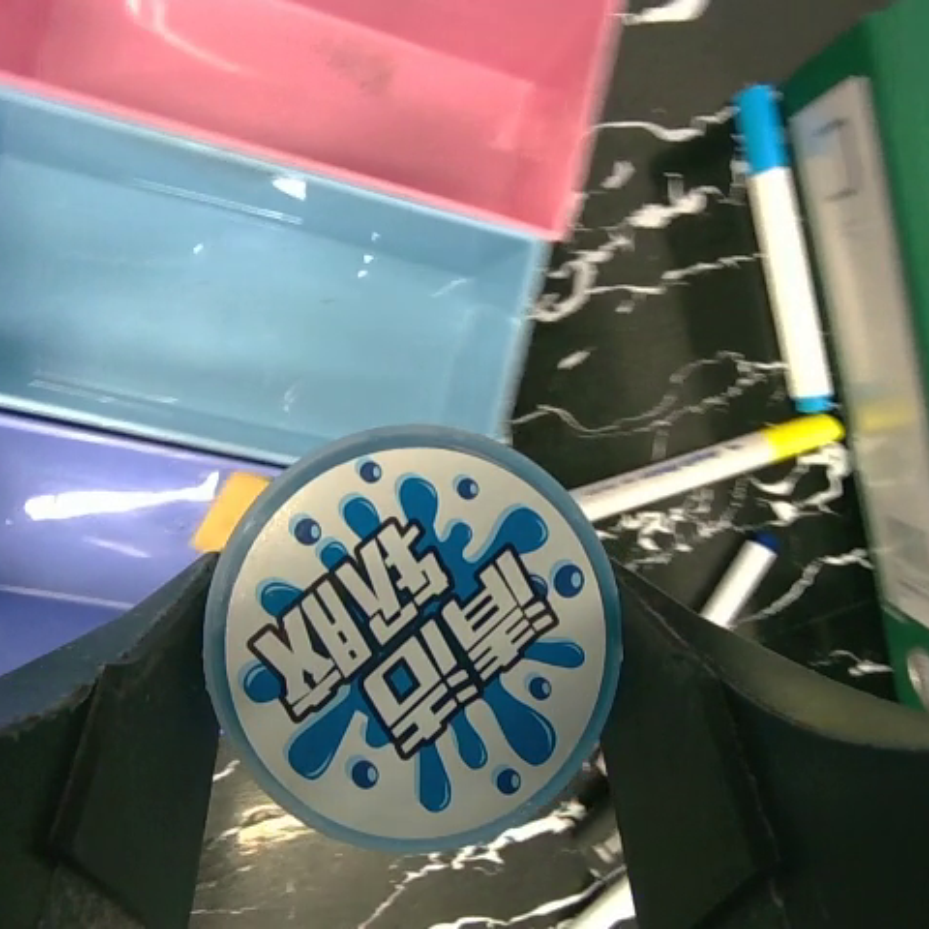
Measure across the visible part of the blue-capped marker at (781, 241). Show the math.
Physical size ≈ 12.2 cm
Edges: (752, 88), (814, 411)
Size in the image = √((814 − 752)² + (411 − 88)²) = 329 px
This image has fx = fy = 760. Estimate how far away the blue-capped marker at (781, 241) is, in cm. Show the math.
Depth = focal length × physical size / size in the image = 760 × 12.2 / 329 = 28.2 cm
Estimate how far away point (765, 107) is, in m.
0.274
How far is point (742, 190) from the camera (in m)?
0.288
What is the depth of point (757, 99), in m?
0.274
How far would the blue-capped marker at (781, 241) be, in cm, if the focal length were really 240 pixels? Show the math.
Depth = focal length × physical size / size in the image = 240 × 12.2 / 329 = 8.9 cm
